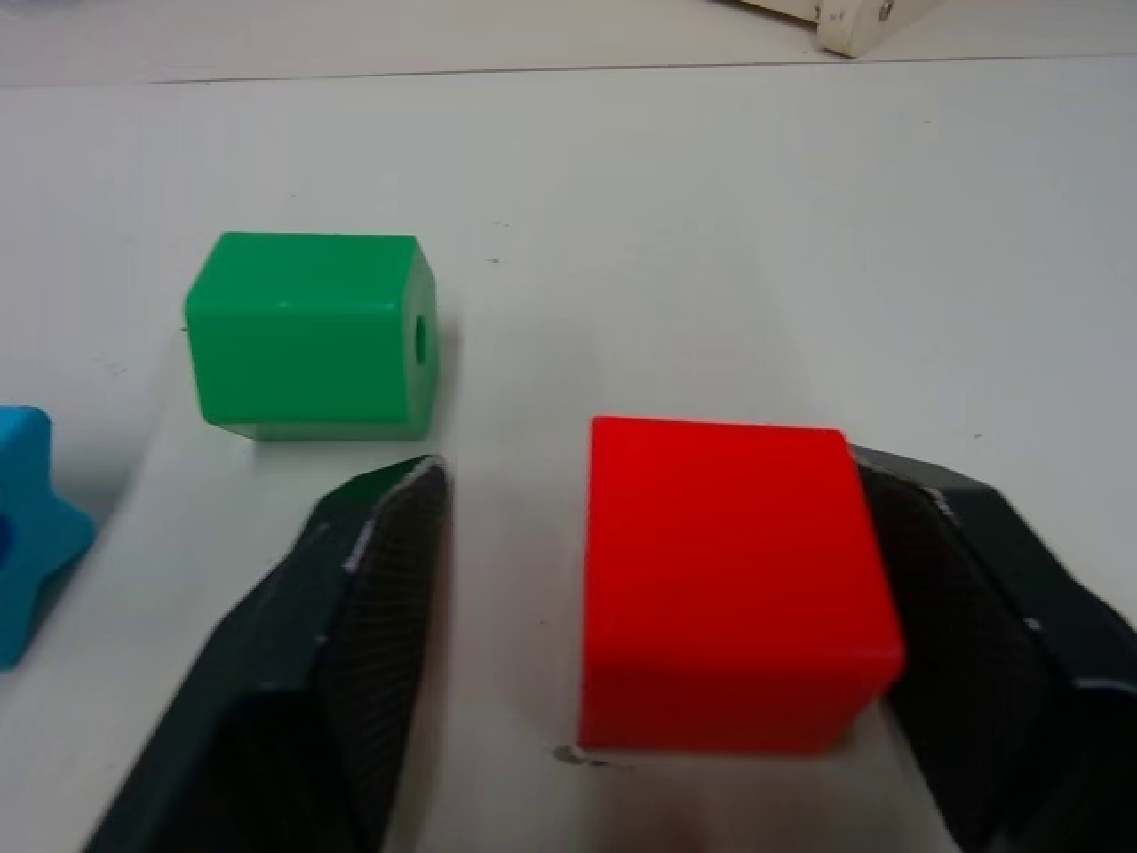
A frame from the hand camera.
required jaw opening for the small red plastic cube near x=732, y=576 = 3.1 centimetres.
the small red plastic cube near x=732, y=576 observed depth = 7.0 centimetres.
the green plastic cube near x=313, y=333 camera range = 9.5 centimetres.
